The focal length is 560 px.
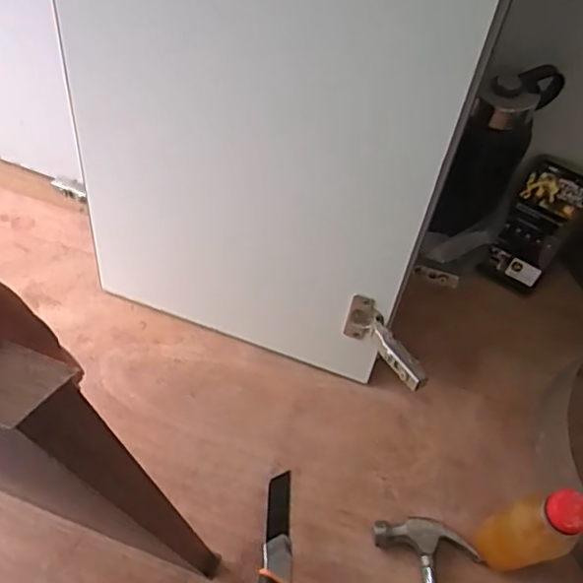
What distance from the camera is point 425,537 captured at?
0.544 meters

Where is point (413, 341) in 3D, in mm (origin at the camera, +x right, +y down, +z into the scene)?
(146, 60, 677)

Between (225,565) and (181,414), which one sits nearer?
(225,565)

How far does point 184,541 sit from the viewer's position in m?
0.553

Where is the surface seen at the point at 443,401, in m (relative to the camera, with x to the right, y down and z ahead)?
(0.172, 0.124, 0.634)

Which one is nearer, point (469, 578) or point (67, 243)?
point (469, 578)

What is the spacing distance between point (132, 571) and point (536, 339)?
51.8cm

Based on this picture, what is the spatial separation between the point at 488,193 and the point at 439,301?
159mm

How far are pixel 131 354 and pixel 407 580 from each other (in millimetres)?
385

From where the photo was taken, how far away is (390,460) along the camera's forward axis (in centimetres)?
60.0

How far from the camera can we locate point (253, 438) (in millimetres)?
608

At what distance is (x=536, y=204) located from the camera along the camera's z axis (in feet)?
2.163

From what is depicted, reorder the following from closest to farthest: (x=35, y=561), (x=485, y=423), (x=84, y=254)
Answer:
(x=35, y=561) < (x=485, y=423) < (x=84, y=254)

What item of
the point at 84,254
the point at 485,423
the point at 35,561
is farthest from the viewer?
the point at 84,254

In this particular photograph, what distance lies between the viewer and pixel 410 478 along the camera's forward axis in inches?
23.34

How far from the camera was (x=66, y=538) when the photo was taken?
0.555 meters

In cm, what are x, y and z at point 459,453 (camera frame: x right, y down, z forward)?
(18.1, 17.4, 60.5)

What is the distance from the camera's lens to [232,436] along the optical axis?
1.995ft

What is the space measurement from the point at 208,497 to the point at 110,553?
105 mm

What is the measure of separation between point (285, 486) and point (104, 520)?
0.187 meters

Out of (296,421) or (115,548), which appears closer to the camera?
(115,548)

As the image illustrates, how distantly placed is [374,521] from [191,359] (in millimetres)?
266

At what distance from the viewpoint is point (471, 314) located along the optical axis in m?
0.707
